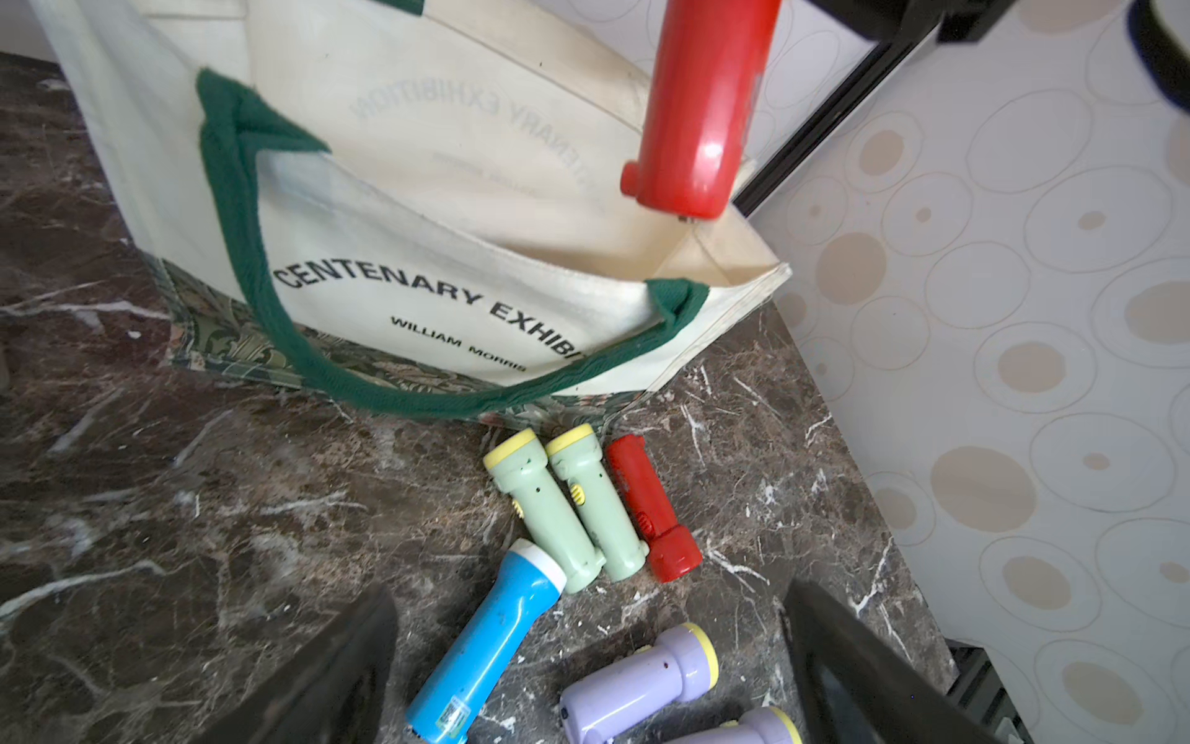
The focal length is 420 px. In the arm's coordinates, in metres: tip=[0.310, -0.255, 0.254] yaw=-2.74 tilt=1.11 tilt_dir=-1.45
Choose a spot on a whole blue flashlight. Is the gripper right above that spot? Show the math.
Whole blue flashlight: pixel (530, 580)
Going straight down, the gripper lands at: (415, 641)
Gap right in the picture: about 0.062 m
Gap up in the picture: about 0.033 m
Picture right, in the arm's axes = (cos(yaw), sin(yaw)) = (cos(-2.74), sin(-2.74)) = (-0.920, -0.391)
Picture up, in the arm's axes = (-sin(yaw), cos(yaw)) = (0.391, -0.920)
Move = gap right * picture right + gap up * picture up = 0.062 * (-0.920, -0.391) + 0.033 * (0.391, -0.920) = (-0.044, -0.055) m
Target = tip + move = (0.310, -0.255) + (-0.044, -0.055) = (0.266, -0.310) m
Length of the move = sqrt((-0.044)^2 + (-0.055)^2) = 0.070 m
Lined up (within 0.02 m)? 0.070 >= 0.02, so no
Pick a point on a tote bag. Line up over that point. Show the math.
Tote bag: pixel (431, 148)
Going straight down, the gripper lands at: (415, 641)
Gap right in the picture: about -0.067 m (as if seen from straight overhead; perspective puts the point's pixel right of the landing spot)
Gap up in the picture: about 0.276 m
Picture right, in the arm's axes = (cos(yaw), sin(yaw)) = (cos(-2.74), sin(-2.74)) = (-0.920, -0.391)
Picture up, in the arm's axes = (-sin(yaw), cos(yaw)) = (0.391, -0.920)
Move = gap right * picture right + gap up * picture up = -0.067 * (-0.920, -0.391) + 0.276 * (0.391, -0.920) = (0.170, -0.228) m
Target = tip + move = (0.310, -0.255) + (0.170, -0.228) = (0.480, -0.483) m
Length of the move = sqrt(0.170^2 + (-0.228)^2) = 0.284 m
Lined up to begin with (within 0.02 m)? 0.284 >= 0.02, so no
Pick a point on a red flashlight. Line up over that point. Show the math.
Red flashlight: pixel (675, 556)
Going straight down, the gripper lands at: (415, 641)
Gap right in the picture: about 0.191 m
Gap up in the picture: about 0.057 m
Picture right, in the arm's axes = (cos(yaw), sin(yaw)) = (cos(-2.74), sin(-2.74)) = (-0.920, -0.391)
Picture up, in the arm's axes = (-sin(yaw), cos(yaw)) = (0.391, -0.920)
Move = gap right * picture right + gap up * picture up = 0.191 * (-0.920, -0.391) + 0.057 * (0.391, -0.920) = (-0.153, -0.127) m
Target = tip + move = (0.310, -0.255) + (-0.153, -0.127) = (0.157, -0.382) m
Length of the move = sqrt((-0.153)^2 + (-0.127)^2) = 0.199 m
Lined up to begin with (within 0.02 m)? 0.199 >= 0.02, so no
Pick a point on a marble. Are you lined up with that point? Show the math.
Marble: pixel (208, 504)
Going straight down, the gripper lands at: (415, 641)
Gap right in the picture: about -0.136 m
Gap up in the picture: about 0.066 m
Picture right, in the arm's axes = (cos(yaw), sin(yaw)) = (cos(-2.74), sin(-2.74)) = (-0.920, -0.391)
Picture up, in the arm's axes = (-sin(yaw), cos(yaw)) = (0.391, -0.920)
Move = gap right * picture right + gap up * picture up = -0.136 * (-0.920, -0.391) + 0.066 * (0.391, -0.920) = (0.151, -0.008) m
Target = tip + move = (0.310, -0.255) + (0.151, -0.008) = (0.461, -0.263) m
Length of the move = sqrt(0.151^2 + (-0.008)^2) = 0.151 m
Lined up (within 0.02 m)? 0.151 >= 0.02, so no
